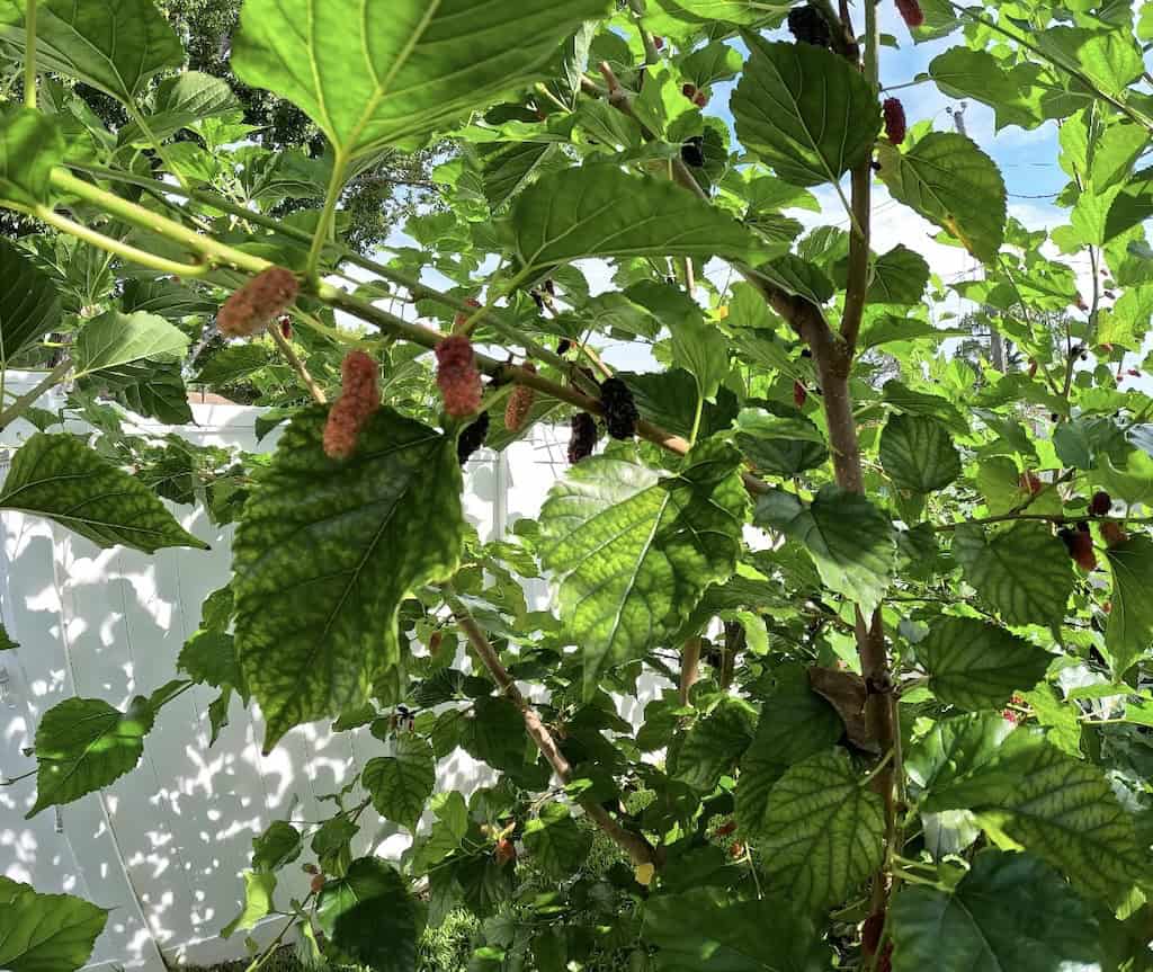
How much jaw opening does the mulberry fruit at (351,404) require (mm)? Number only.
11
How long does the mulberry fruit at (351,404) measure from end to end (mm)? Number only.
31
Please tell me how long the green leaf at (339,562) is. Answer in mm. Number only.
102
